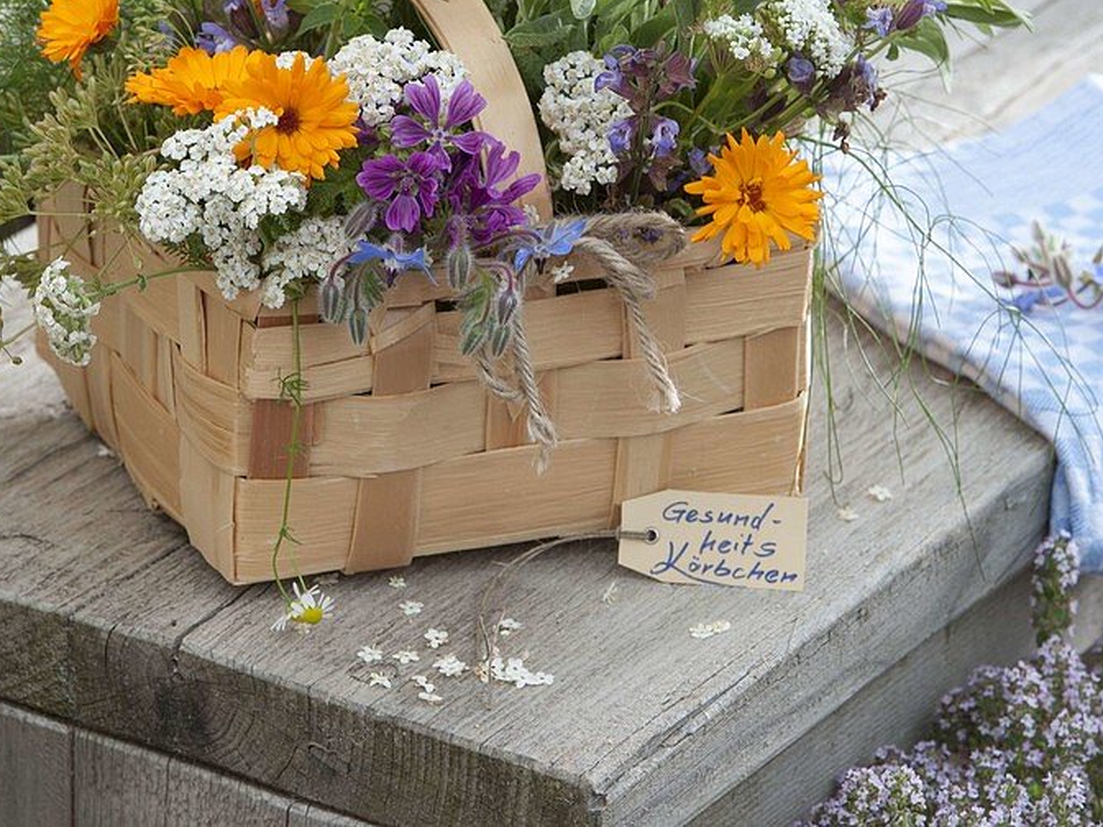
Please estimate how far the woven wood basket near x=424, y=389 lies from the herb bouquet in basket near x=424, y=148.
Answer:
Around 10.2 centimeters.
